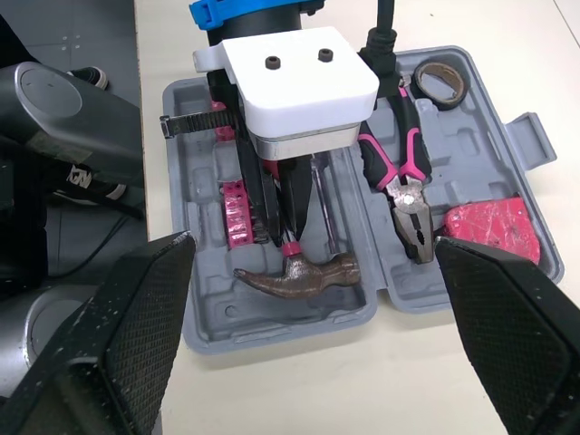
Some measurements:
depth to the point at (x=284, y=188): 20.9cm
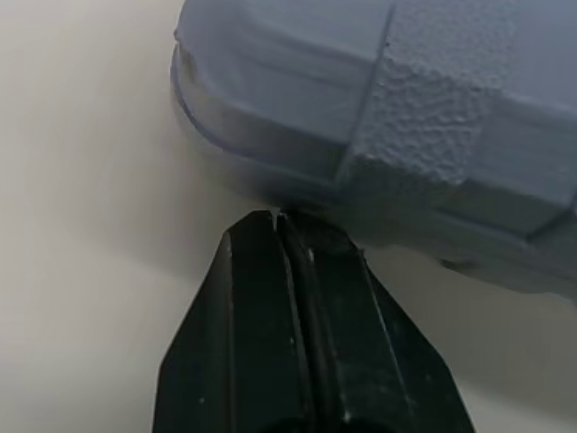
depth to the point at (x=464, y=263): 8.7cm
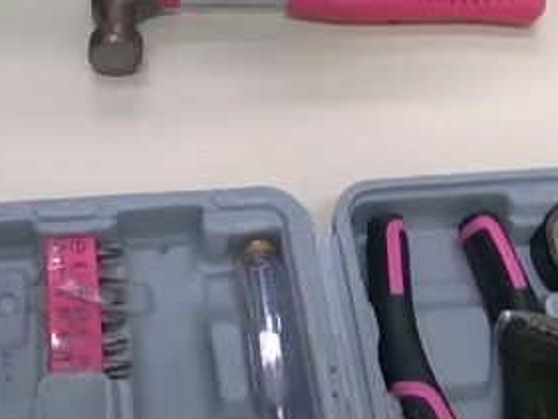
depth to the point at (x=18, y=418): 21.9cm
